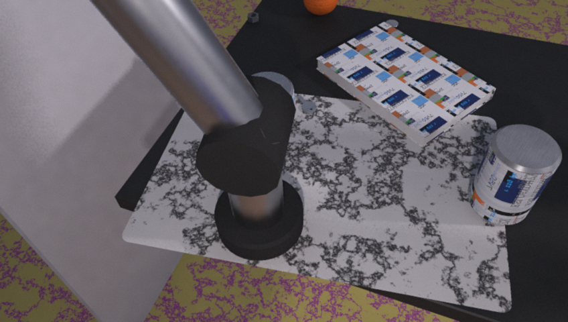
Now determine: the can located at (513,173) or the key located at (307,105), which is farther from the camera?
Answer:
the key
What's the distance to pixel (463,119) from the camera position? Round it.
Answer:
0.70 m
Does pixel (384,7) appear closer to the camera than the book located at (405,82) in this picture?
Answer:
no
Pixel (35,275) — depth? Round it.
Answer:
1.58 m
Tell me the distance between the camera and pixel (311,3). Round it.
Answer:
0.86 m
Depth to pixel (286,56), please. Round it.
Answer:
0.82 m
